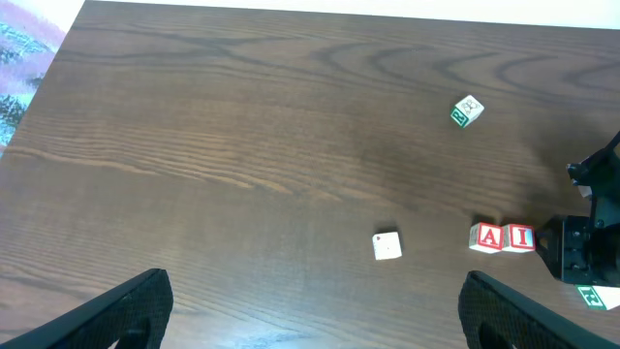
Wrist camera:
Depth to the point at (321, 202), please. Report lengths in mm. roughly 459 mm
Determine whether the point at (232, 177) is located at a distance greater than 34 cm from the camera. yes
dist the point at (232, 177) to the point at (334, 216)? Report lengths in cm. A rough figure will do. roughly 17 cm
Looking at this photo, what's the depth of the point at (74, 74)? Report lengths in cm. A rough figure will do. roughly 59 cm
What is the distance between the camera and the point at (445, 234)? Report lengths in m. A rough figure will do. roughly 0.43 m
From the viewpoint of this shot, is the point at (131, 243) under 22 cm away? no
